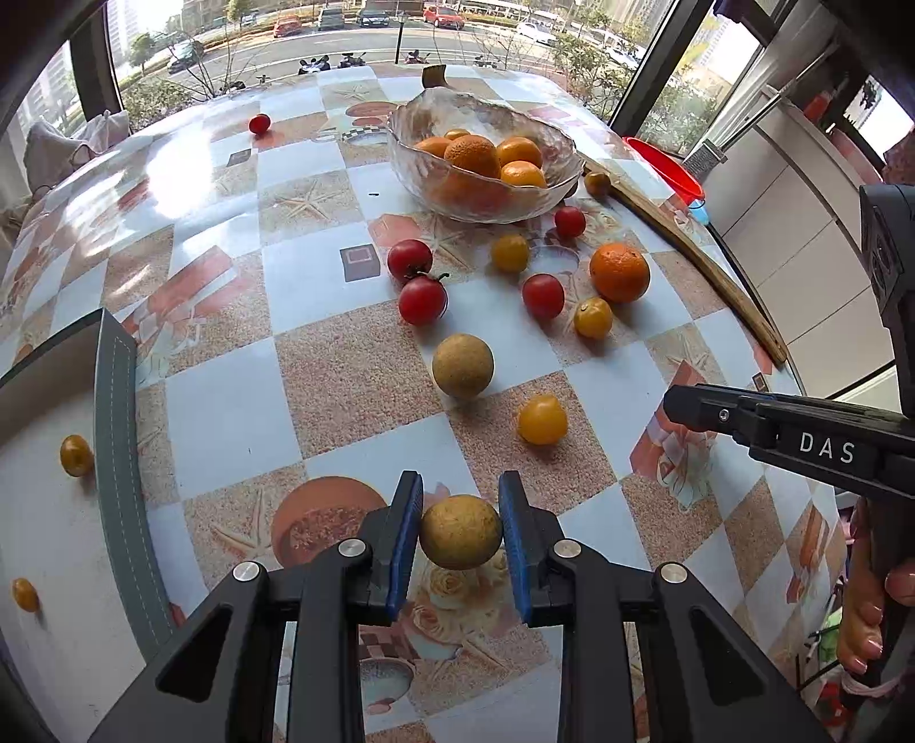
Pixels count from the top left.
Which way in the image would the tan longan need to slide to cover the lone orange located at 620,272, left or right?
A) right B) left
A
If the only one of the yellow tomato located at 540,419 and the tan longan left unmoved is the one nearest the lens, is the tan longan left unmoved?
A) no B) yes
B
Scanning this photo from top to bottom, which of the tan longan or the lone orange located at 620,272 do you reach last?
A) the lone orange B) the tan longan
B
Should a gripper that must stay clear of the lone orange located at 620,272 avoid moving left from the tan longan, as seen by the camera?
A) no B) yes
A
